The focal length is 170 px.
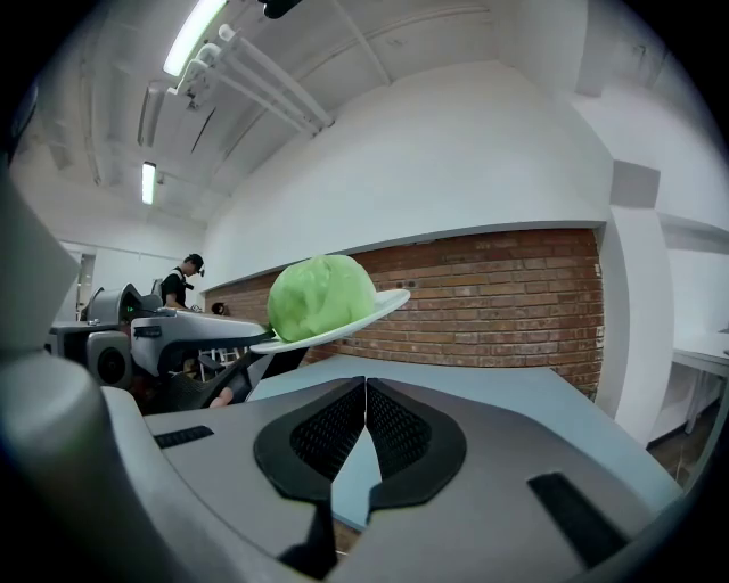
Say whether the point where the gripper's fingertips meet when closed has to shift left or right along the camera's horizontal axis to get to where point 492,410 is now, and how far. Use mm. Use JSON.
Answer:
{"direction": "right", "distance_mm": 65}

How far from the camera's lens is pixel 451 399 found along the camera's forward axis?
0.244 feet

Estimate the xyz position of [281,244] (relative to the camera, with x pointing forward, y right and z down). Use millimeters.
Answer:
(1290, -689, -392)

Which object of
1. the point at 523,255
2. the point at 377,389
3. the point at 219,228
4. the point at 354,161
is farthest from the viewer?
the point at 219,228

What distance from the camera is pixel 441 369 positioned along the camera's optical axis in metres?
0.756

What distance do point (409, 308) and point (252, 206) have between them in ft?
6.808

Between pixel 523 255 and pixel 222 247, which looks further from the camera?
pixel 222 247

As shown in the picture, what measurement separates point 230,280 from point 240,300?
0.905 feet

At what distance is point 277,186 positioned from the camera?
144.6 cm

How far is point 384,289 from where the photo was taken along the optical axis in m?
0.983

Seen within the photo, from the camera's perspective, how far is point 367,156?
3.117 ft

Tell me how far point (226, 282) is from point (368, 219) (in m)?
2.140

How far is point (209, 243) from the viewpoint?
264.7cm

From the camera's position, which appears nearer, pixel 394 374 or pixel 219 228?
pixel 394 374

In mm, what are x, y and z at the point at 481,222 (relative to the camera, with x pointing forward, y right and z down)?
(640, 502, -305)

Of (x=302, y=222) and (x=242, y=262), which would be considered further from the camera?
(x=242, y=262)

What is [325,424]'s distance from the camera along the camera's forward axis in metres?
0.068

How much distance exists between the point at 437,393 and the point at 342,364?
35.13 inches

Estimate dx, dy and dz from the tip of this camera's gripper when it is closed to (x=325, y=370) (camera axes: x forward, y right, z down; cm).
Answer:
(69.4, -19.9, 33.9)

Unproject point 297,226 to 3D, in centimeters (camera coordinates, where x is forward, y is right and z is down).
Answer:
(120.9, -52.2, -50.5)

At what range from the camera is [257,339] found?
111 mm

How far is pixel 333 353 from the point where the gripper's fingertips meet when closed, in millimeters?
1101

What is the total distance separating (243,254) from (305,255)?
1.117 meters

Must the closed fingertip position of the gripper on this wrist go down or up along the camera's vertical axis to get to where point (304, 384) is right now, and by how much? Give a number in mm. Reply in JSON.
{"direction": "down", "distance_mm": 325}

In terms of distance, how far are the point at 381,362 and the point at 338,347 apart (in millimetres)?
326

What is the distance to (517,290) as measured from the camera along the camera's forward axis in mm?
650

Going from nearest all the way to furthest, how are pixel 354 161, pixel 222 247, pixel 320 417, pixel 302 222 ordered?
pixel 320 417
pixel 354 161
pixel 302 222
pixel 222 247
